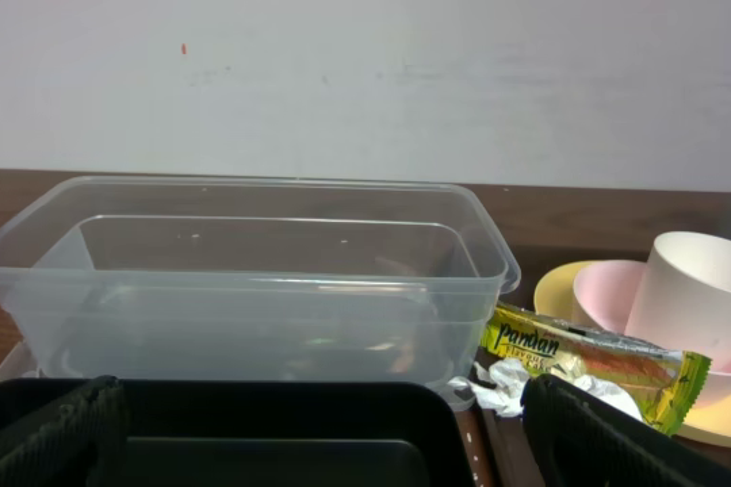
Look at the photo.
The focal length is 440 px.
Input: Needed: the hand-frame displacement taking the fingertips to the yellow plate @ <719, 424>. Roughly is fine.
Output: 24 cm right, 15 cm down and 12 cm forward from the fingertips.
Input: do i go right to grab the white tissue @ <508, 376>? Write 1 for yes and 0 for no.
Output: 1
Input: From the wrist camera view, is the yellow-green snack wrapper on the gripper's left side? Write 1 for yes and 0 for no.
Output: 0
Input: Distance from the jaw tips to the white tissue @ <508, 376> along the approach axis? Roughly is fine.
Output: The white tissue @ <508, 376>: 14 cm.
Input: How far forward along the approach axis does the yellow-green snack wrapper sit relative to the gripper's fingertips? Roughly is fine.
Output: About 15 cm, forward only.
